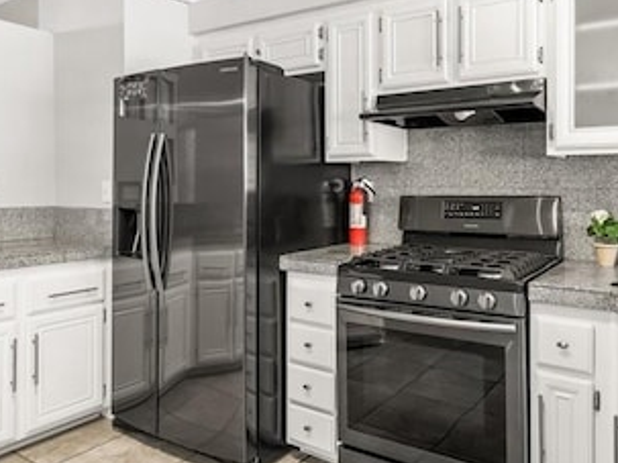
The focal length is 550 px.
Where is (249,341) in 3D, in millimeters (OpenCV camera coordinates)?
(-241, 468, 2513)

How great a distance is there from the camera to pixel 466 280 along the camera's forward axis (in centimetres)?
197

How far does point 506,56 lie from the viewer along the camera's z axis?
2.15 metres

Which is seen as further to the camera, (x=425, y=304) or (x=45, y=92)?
(x=45, y=92)

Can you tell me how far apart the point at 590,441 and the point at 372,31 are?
1.90m

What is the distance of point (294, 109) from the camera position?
104 inches

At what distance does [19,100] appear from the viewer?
337 cm

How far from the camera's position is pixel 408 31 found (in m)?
2.42

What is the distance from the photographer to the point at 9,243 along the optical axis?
326 cm

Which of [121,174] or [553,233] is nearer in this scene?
[553,233]

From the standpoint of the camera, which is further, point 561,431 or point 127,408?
point 127,408

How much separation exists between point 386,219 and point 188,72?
4.07 ft

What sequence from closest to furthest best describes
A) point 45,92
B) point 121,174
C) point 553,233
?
point 553,233 → point 121,174 → point 45,92

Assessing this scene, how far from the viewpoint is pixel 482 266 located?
2.08 m

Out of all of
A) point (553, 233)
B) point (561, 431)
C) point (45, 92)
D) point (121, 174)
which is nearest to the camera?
point (561, 431)

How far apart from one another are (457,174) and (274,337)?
46.0 inches

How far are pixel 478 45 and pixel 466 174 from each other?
2.17 ft

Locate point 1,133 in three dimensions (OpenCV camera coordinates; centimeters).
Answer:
(-173, -57, 330)

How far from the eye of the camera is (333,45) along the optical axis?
105 inches

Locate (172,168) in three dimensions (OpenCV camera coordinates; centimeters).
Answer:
(-62, -30, 263)

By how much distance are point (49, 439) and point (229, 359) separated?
1.11 meters

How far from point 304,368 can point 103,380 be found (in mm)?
1200

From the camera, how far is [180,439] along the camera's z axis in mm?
2746
